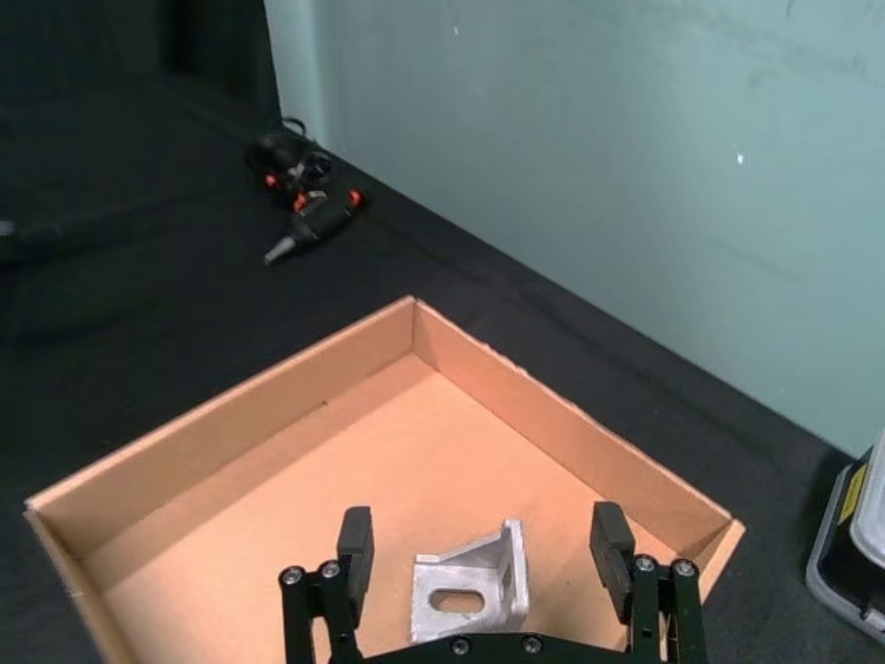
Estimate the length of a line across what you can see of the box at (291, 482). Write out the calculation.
Real span ≈ 25.2 cm
Edges: (41, 493), (658, 466)
Span in pixels = sqrt((658 - 41)^2 + (493 - 466)^2) = 618 px
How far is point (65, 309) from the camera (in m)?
0.339
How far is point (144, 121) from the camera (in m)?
0.558
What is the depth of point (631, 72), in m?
0.562
